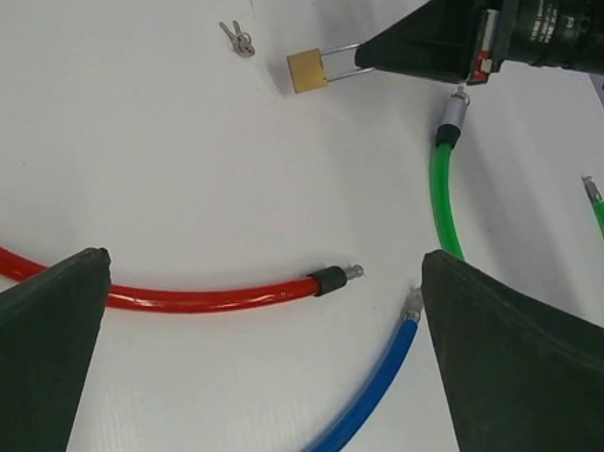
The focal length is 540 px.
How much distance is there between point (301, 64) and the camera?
0.412m

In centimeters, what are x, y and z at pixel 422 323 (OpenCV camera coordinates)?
(9.3, 7.5, 42.6)

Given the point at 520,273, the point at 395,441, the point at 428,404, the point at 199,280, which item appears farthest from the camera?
the point at 520,273

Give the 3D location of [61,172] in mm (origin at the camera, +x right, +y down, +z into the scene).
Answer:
(-140, -31, 304)

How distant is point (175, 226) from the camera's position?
33.4 cm

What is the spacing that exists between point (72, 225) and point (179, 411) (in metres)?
0.120

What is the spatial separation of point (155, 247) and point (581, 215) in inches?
20.09

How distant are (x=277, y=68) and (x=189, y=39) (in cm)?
7.7

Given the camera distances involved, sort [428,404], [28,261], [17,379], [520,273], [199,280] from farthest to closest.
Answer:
[520,273]
[428,404]
[199,280]
[28,261]
[17,379]

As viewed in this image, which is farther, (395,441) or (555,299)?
(555,299)

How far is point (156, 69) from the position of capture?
1.196ft

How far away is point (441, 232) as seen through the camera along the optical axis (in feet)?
1.547

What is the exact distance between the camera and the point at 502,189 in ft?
1.815

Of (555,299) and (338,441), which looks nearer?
(338,441)

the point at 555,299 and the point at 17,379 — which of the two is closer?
the point at 17,379

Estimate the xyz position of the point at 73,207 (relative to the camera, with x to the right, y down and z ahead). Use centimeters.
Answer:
(-13.1, -1.1, 30.1)

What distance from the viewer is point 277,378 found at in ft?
1.114

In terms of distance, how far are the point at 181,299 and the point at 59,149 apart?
11.4 centimetres

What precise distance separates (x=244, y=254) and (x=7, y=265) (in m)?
0.144

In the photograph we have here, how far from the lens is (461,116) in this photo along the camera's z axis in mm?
523

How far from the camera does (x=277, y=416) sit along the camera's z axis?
1.086 ft

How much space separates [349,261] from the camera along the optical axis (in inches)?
15.98
